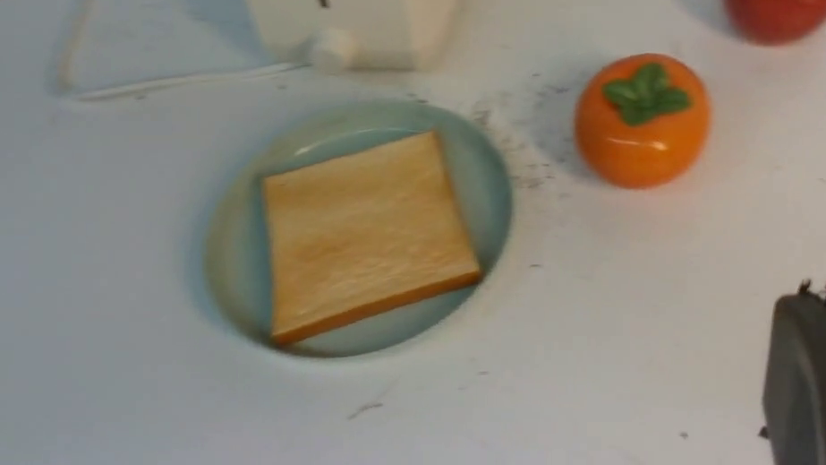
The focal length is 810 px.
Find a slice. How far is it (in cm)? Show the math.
Pixel: (369, 242)
Endpoints: (271, 262), (456, 203)
Span in the image = sqrt((456 - 271)^2 + (262 - 203)^2) = 194 px
Real span: about 10.9 cm
Distance from the camera = focal length * real span / span in the image = 810 * 10.9 / 194 = 45.5 cm
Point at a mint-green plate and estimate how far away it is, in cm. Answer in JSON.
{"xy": [345, 130], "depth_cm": 54.9}
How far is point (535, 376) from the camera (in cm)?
43.4
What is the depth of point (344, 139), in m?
0.546
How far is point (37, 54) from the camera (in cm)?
64.4
